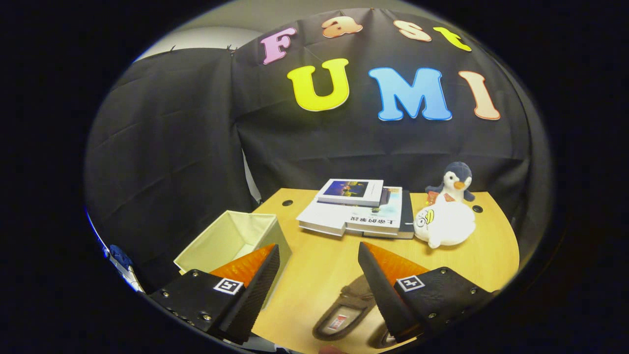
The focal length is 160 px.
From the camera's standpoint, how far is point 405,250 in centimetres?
36.7

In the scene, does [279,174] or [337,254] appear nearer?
[337,254]

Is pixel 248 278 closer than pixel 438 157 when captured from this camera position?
Yes

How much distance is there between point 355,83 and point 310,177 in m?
0.62

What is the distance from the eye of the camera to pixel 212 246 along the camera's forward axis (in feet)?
1.17

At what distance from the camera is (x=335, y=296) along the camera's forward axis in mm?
286

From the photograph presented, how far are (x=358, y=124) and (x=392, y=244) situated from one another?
0.58 meters

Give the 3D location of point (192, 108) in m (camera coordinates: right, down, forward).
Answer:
(-0.736, -0.498, 0.618)

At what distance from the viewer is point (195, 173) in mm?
729

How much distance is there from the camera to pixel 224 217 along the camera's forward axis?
1.413 ft

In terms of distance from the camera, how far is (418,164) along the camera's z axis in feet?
2.12

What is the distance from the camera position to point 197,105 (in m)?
0.64

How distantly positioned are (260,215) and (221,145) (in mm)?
768

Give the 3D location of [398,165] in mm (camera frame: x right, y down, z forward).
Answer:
(376, -94, 691)

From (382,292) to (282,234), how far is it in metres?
0.36

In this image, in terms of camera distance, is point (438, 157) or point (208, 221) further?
point (208, 221)

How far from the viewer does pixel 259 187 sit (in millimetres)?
1125
